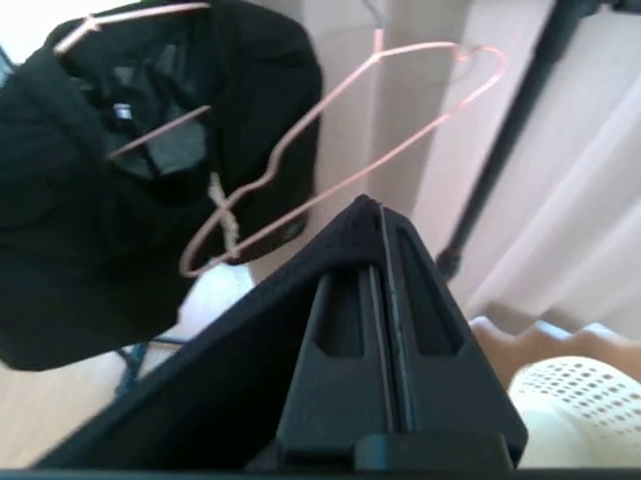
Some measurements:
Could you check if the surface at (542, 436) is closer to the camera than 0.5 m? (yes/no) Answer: no
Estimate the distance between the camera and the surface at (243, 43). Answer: 0.474 m
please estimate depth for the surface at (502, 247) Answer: 0.950 m
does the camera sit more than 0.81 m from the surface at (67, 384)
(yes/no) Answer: yes
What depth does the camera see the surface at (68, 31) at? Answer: 0.382 m
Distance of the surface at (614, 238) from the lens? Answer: 0.859 m
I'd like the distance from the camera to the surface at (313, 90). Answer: 0.546 m
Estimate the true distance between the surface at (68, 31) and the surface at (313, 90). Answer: 0.267 m
